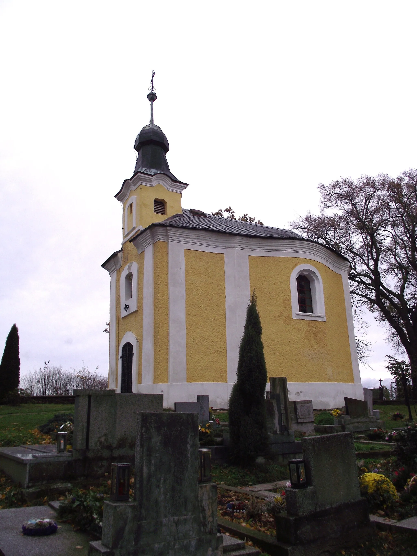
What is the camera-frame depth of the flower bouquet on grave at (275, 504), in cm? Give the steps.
Edges: (284, 490), (274, 514)
True size across the line of sight: about 25.3 cm
Size in pixels = sqrt((284 - 274)^2 + (514 - 490)^2) = 26 px
Focal length: about 440 px
Distance = focal length * true size / size in pixels = 440 * 25.3 / 26 = 428.2 cm
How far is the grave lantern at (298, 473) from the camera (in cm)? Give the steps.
Edges: (296, 458), (299, 488)
True size across the line of sight: about 26.4 cm
Size in pixels = sqrt((299 - 296)^2 + (488 - 458)^2) = 30 px
Distance = focal length * true size / size in pixels = 440 * 26.4 / 30 = 387.2 cm
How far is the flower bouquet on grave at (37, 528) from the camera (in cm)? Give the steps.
Edges: (21, 527), (57, 526)
True size across the line of sight: about 29.9 cm
Size in pixels = sqrt((57 - 21)^2 + (527 - 526)^2) = 36 px
Distance = focal length * true size / size in pixels = 440 * 29.9 / 36 = 365.4 cm
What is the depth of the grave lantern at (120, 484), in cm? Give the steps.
Edges: (120, 463), (119, 500)
True size across the line of sight: about 25.8 cm
Size in pixels = sqrt((120 - 119)^2 + (500 - 463)^2) = 37 px
Distance = focal length * true size / size in pixels = 440 * 25.8 / 37 = 306.8 cm
